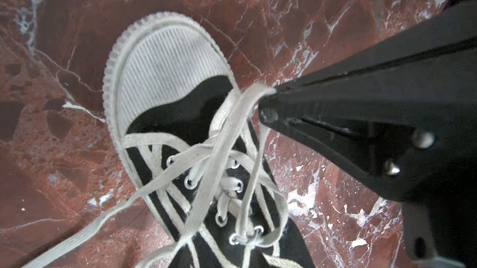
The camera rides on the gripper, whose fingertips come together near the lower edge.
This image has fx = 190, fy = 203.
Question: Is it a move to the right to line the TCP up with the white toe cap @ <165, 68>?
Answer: no

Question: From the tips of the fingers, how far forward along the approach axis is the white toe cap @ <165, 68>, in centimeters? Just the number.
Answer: 6.1

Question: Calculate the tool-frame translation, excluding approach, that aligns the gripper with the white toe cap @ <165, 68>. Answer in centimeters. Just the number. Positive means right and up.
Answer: (-3.0, 7.7)

